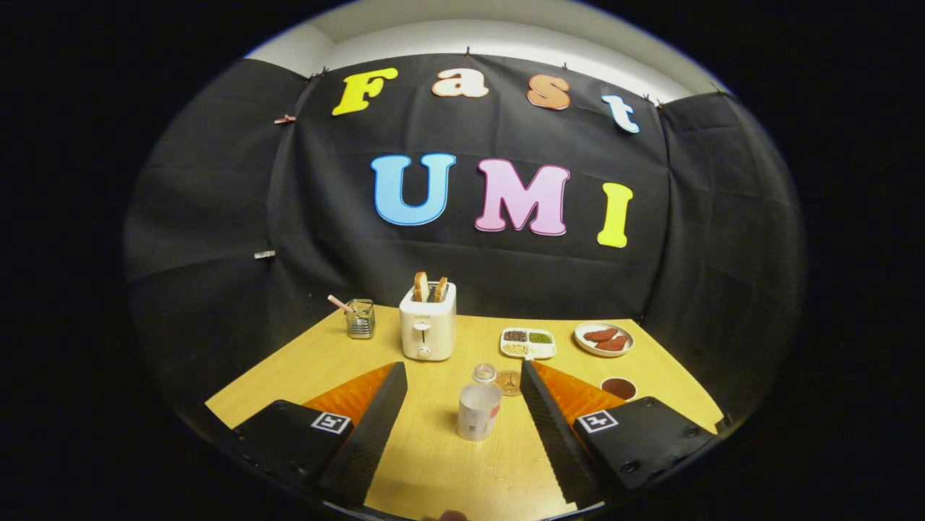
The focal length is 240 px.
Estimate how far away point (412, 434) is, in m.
0.292
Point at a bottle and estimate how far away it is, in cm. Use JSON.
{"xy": [480, 395], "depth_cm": 26.7}
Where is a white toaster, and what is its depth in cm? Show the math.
Pixel: (428, 317)
Opposite edges: (400, 322), (455, 321)
Size in pixels = sqrt((455 - 400)**2 + (322 - 321)**2) = 55 px
Real size ~ 12.3 cm
Distance = focal length * real size / size in pixels = 240 * 12.3 / 55 = 53.7 cm
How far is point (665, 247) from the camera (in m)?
0.890
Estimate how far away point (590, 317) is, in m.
0.948
